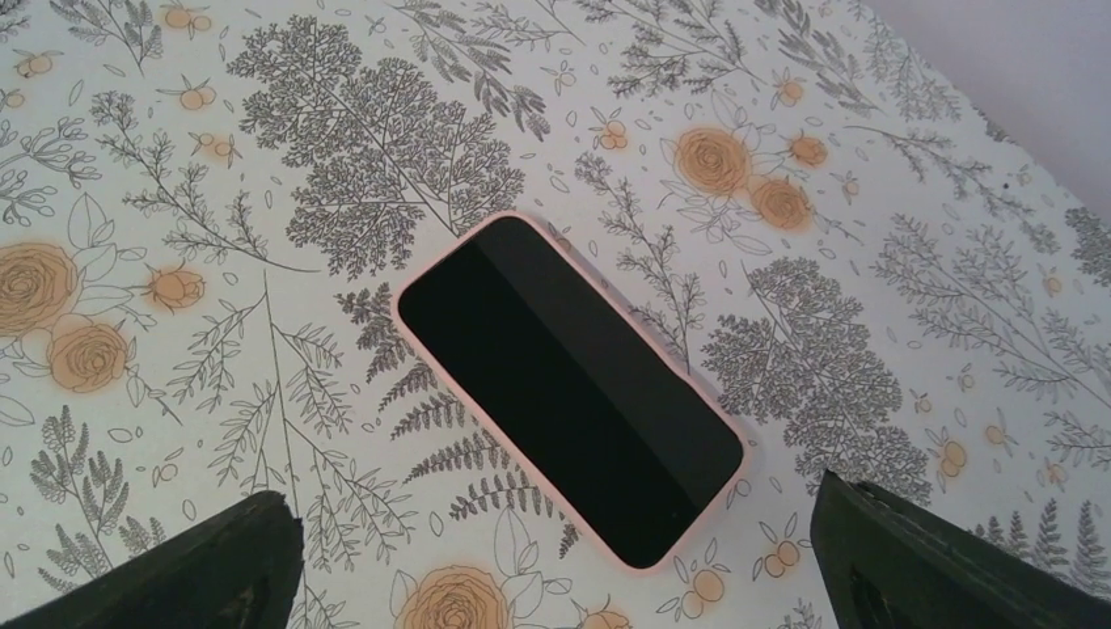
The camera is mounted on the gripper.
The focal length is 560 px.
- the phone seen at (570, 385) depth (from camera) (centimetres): 22.8
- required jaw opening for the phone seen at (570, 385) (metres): 0.070
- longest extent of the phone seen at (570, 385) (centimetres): 14.7
